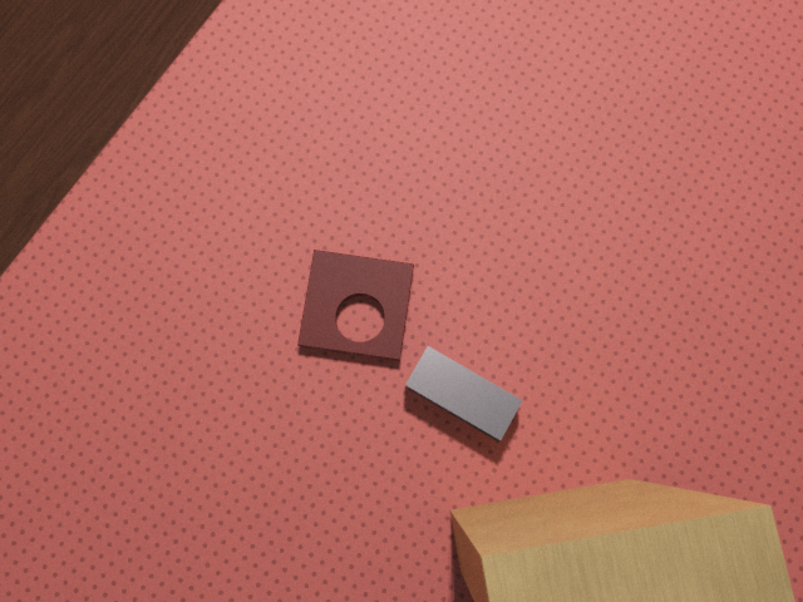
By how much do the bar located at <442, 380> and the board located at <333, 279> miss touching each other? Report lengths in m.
0.012 metres
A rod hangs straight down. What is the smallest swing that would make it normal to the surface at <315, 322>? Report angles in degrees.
0 deg
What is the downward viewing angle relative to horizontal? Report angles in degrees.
80 deg
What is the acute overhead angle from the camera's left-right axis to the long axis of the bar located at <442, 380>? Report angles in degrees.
30 deg
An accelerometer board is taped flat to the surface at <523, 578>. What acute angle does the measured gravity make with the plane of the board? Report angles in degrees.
90 deg
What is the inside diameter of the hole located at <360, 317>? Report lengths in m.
0.034 metres
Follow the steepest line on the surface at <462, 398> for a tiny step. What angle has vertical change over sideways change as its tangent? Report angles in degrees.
0 deg
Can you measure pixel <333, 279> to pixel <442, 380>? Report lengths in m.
0.104 metres
